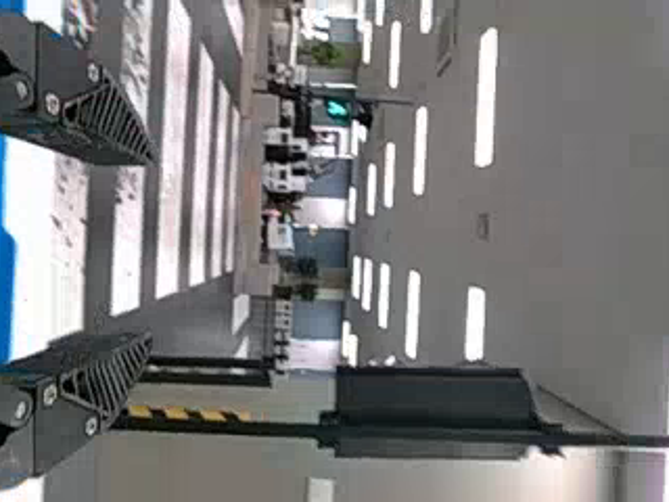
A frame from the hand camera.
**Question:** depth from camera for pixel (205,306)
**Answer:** 456.1 cm

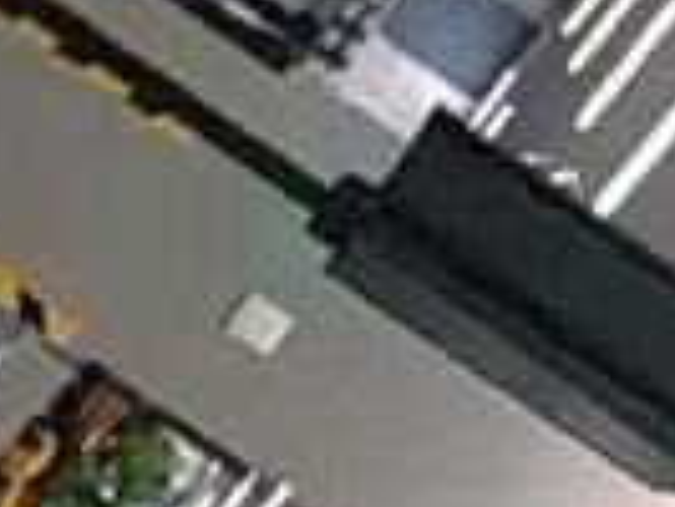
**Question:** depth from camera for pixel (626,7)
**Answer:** 915.4 cm

